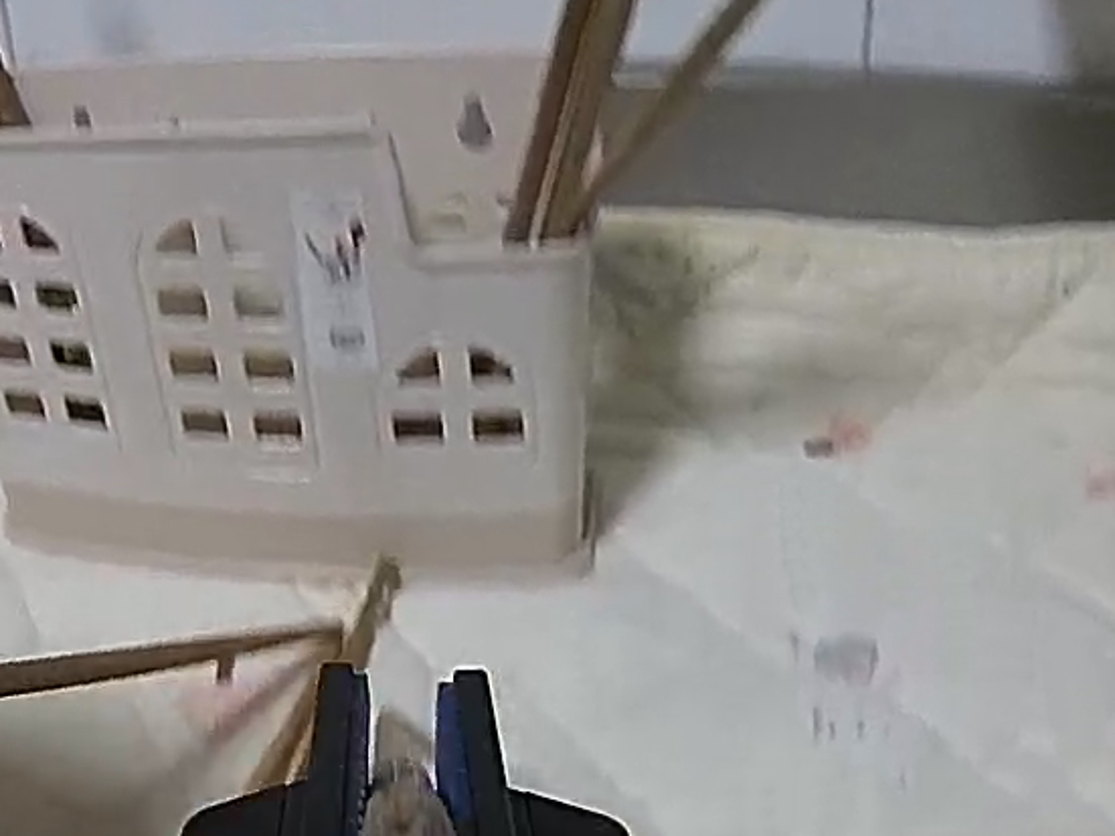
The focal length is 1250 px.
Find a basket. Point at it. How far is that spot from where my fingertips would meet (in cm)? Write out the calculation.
Where the fingertips would meet: pixel (394, 736), depth ~ 12.9 cm
Basket: pixel (247, 318), depth ~ 33.3 cm
Forward = object depth - fingertip depth = 33.3 - 12.9 = 20.4 cm
Right of the fingertips ~ -3.8 cm
Down from the fingertips ~ -5.6 cm
Straight-line distance = sqrt(forward**2 + right**2 + down**2) = sqrt(20.4**2 + (-3.8)**2 + (-5.6)**2) = 21.5 cm
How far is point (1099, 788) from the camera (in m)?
0.268
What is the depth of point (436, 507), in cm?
35.8
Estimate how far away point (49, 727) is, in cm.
32.5
